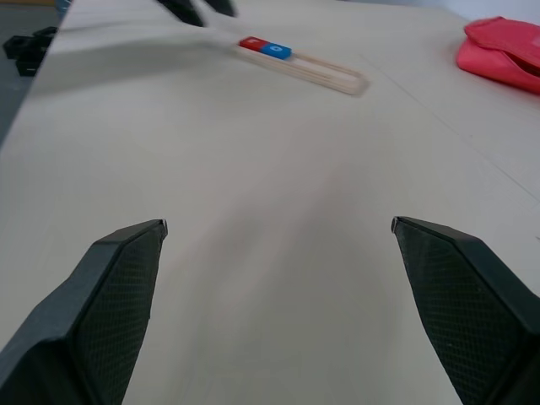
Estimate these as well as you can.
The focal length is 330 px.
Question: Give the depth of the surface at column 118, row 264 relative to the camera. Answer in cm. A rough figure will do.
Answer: Somewhere near 7 cm.

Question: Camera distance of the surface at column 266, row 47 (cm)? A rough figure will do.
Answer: Somewhere near 41 cm.

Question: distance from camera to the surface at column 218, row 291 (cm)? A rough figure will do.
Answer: Roughly 17 cm from the viewpoint.

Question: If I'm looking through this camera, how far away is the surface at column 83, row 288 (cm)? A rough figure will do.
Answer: About 6 cm from the camera.

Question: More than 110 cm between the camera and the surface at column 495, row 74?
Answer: no

